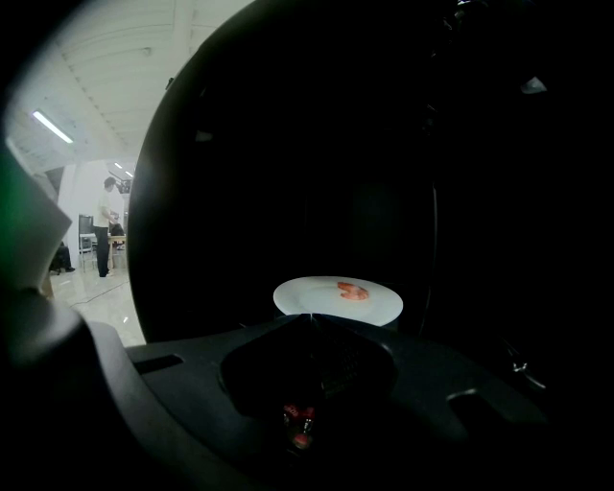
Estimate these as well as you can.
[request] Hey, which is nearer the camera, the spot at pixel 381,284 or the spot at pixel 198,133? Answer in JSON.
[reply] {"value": "spot at pixel 198,133"}
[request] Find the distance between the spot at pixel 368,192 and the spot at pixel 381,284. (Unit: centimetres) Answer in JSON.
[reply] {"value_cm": 18.7}
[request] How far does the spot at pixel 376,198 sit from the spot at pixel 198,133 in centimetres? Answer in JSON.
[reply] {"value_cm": 29.6}
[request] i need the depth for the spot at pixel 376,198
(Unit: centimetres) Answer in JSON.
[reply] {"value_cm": 26.5}
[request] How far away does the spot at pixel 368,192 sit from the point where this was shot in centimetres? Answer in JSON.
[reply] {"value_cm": 27.0}
